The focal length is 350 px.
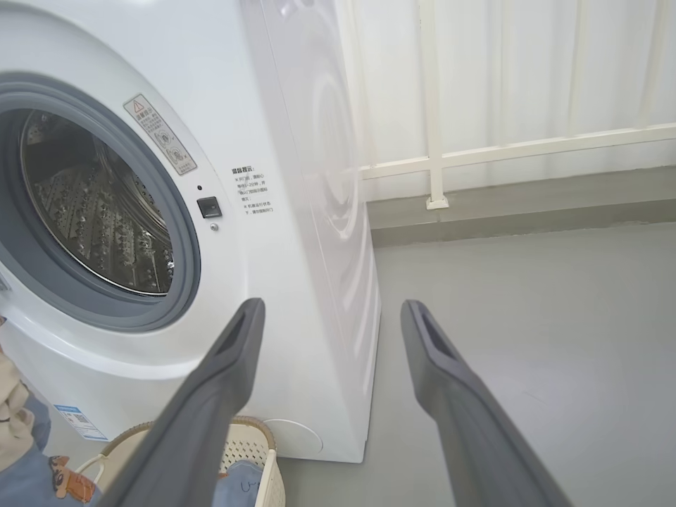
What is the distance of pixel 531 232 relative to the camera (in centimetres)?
111.0

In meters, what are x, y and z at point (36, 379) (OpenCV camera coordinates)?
(-0.547, 0.227, 0.571)

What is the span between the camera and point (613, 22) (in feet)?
3.248

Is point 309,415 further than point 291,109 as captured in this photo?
Yes

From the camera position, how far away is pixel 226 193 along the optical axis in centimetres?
33.5

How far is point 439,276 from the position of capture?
1.007m

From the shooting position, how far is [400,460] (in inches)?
21.62

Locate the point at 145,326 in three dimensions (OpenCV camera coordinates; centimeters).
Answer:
(-27.6, 10.4, 47.4)

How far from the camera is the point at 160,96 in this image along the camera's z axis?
32.0 centimetres

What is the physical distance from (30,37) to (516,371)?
0.843m

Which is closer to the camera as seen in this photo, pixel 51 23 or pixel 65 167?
pixel 51 23

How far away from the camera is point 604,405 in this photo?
56.4 centimetres

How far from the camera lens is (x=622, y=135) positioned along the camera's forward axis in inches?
42.42

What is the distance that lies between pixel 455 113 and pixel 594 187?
0.506 metres

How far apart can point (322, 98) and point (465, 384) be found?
452mm

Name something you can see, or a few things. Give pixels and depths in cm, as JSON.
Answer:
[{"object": "white railing", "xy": [542, 146], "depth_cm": 112.9}]

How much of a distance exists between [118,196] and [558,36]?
3.967 ft

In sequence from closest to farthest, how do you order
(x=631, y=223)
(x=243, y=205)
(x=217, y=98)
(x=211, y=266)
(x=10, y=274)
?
(x=217, y=98) < (x=243, y=205) < (x=211, y=266) < (x=10, y=274) < (x=631, y=223)
